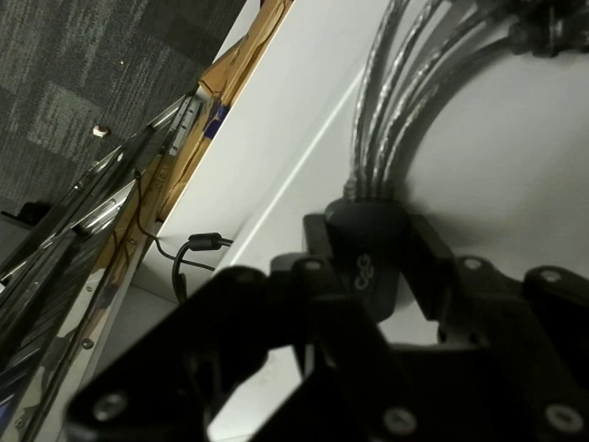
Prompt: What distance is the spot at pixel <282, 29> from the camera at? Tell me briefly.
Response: Estimated at 42.3 cm.

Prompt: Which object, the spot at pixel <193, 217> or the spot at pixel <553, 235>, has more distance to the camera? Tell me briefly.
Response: I think the spot at pixel <193, 217>.

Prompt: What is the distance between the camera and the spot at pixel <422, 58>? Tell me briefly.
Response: Approximately 14.2 cm.

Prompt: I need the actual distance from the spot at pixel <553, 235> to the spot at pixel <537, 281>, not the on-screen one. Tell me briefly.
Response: About 6.6 cm, straight-line.

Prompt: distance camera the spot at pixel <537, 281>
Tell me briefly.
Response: I'd estimate 12.0 cm.

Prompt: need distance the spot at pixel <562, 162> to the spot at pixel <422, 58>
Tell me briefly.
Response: Roughly 6.4 cm in a straight line.

